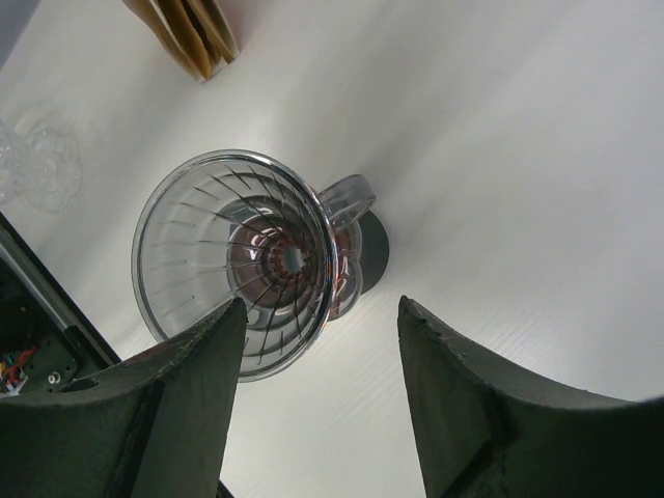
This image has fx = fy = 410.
Prompt: Estimate the extra distance from the camera to the surface at column 135, row 203 compared with the surface at column 463, row 261.
Response: Around 9.7 centimetres deeper.

Prompt: depth from camera for the surface at column 110, row 372
Response: Estimated at 8.1 centimetres.

Prompt: So how far away from us is the surface at column 551, row 249 in this picture?
Response: That's 33.1 centimetres.

Prompt: Determine whether the surface at column 293, row 118 is positioned farther from the camera than the surface at column 561, row 182. Answer yes or no.
Response: yes

Prompt: Need depth of the surface at column 418, row 418 from the camera.
Response: About 11.6 centimetres from the camera.

